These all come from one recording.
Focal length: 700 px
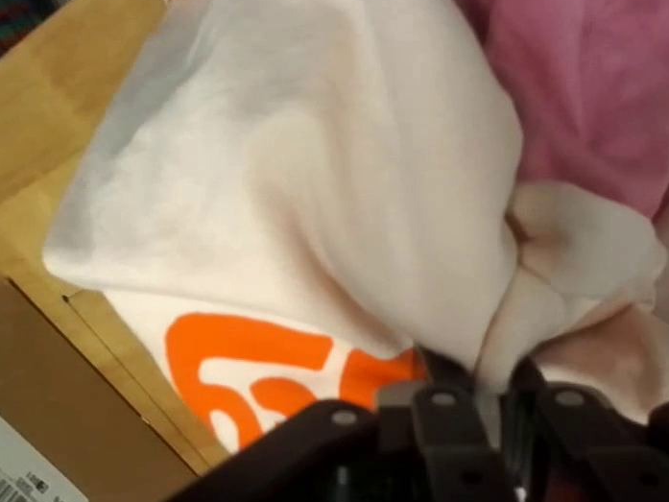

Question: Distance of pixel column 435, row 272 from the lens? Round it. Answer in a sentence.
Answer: In camera coordinates, pixel column 435, row 272 has a depth of 6 inches.

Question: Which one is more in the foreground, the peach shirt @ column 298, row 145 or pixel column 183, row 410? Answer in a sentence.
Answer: Of the two, the peach shirt @ column 298, row 145 and pixel column 183, row 410, the one nearest the camera is the peach shirt @ column 298, row 145.

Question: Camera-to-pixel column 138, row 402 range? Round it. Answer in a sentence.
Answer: Pixel column 138, row 402 has a depth from the camera of 21 inches.

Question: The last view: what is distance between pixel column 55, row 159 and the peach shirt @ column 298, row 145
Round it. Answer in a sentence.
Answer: As the crow flies, pixel column 55, row 159 to the peach shirt @ column 298, row 145 is 13 inches.

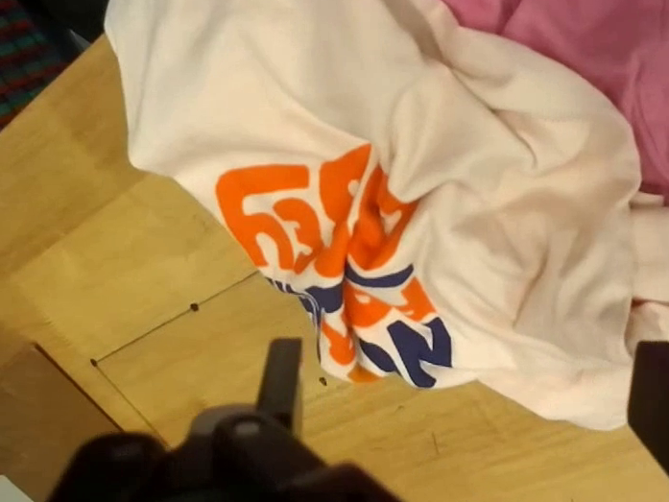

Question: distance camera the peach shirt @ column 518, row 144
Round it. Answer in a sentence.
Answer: In camera coordinates, the peach shirt @ column 518, row 144 has a depth of 9 inches.

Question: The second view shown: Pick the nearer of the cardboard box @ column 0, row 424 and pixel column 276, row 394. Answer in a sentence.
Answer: When the cardboard box @ column 0, row 424 and pixel column 276, row 394 are compared by distance to the camera, the closer is pixel column 276, row 394.

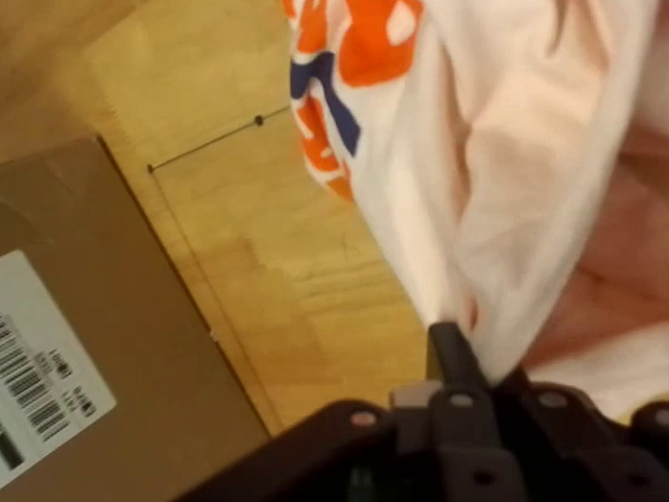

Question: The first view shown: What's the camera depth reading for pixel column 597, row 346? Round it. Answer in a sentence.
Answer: From where the picture was taken, pixel column 597, row 346 is about 6 inches away.

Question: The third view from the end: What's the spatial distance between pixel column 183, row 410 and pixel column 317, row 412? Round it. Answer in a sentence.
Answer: The estimated distance from pixel column 317, row 412 to pixel column 183, row 410 is 17 inches.

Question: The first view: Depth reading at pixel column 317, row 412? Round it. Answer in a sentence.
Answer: The camera is separated from pixel column 317, row 412 by 5 inches.

